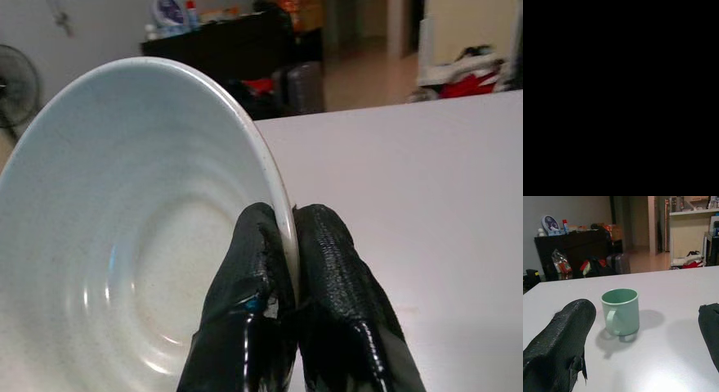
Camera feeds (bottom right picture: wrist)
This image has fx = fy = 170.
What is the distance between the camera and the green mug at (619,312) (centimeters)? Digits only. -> 30
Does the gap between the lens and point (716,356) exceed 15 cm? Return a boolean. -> false
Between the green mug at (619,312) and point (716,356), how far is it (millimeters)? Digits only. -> 228
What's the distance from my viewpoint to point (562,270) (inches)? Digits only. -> 68
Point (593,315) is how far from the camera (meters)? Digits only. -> 0.10
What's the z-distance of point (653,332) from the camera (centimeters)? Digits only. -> 34
